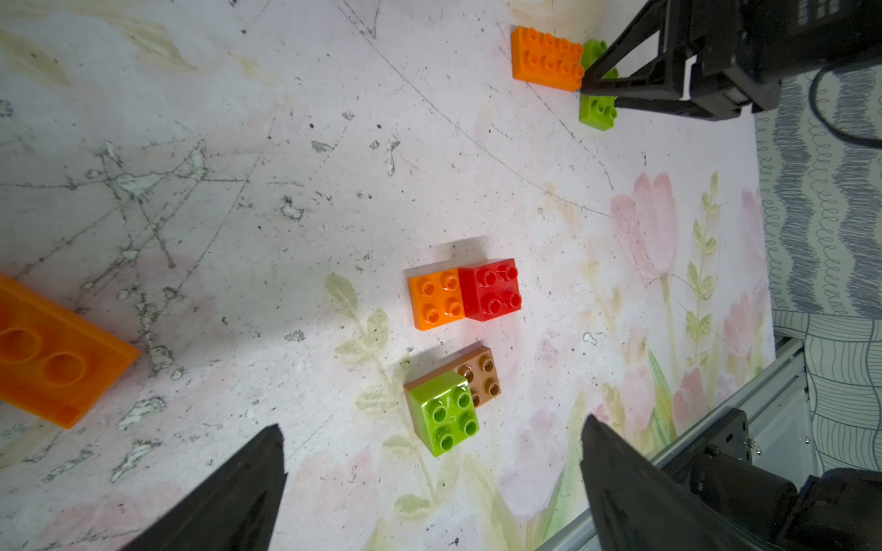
> In the direction the gripper is pointing, how far off is the brown brick near x=483, y=374 (centimetres)? Roughly is fine.
Approx. 9cm.
> Report fingertip-to-red square brick near x=492, y=288 range. I need it in centimetres. Roughly is fine.
roughly 11cm
> I'd like the distance from the camera to the orange brick near x=435, y=298. I need it in centimetres. Roughly is fine.
The depth is 19cm.
> distance left right from fingers to the brown brick near x=483, y=374 (centimetres)? Roughly is fine.
Best guess: 3cm to the right.
> pointing line of jaws within 2.4cm of the green square brick near x=446, y=412
no
